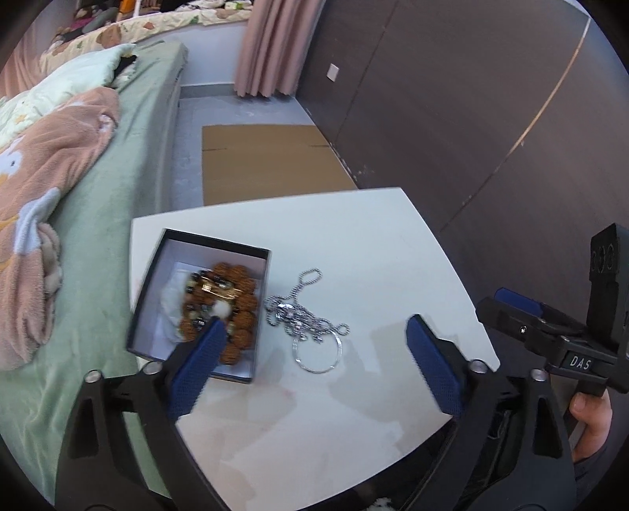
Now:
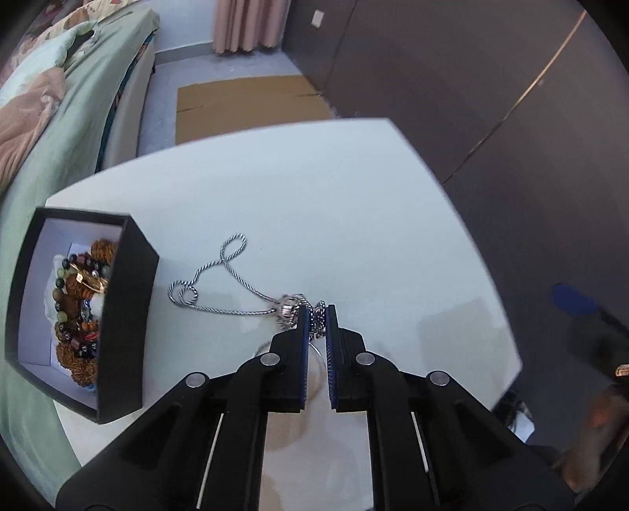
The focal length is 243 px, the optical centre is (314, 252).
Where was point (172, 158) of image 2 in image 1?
[257, 210]
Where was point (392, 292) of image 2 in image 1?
[405, 308]
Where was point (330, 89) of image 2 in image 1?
[341, 142]
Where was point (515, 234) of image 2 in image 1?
[498, 272]
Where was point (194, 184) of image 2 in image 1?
[278, 232]
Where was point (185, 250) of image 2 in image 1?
[279, 277]
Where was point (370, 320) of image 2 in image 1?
[393, 324]
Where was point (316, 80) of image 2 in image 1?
[328, 132]
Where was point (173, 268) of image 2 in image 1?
[271, 287]
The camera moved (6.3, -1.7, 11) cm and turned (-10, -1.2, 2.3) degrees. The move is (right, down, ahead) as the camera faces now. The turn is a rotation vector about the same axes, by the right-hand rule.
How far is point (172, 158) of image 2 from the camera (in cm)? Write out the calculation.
Same point in image 1: (257, 210)
Lens distortion: too large to triangulate
Depth ≈ 19.0 cm
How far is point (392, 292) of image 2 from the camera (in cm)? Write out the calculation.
Same point in image 1: (405, 308)
Lens distortion: too large to triangulate
Depth ≈ 18.9 cm
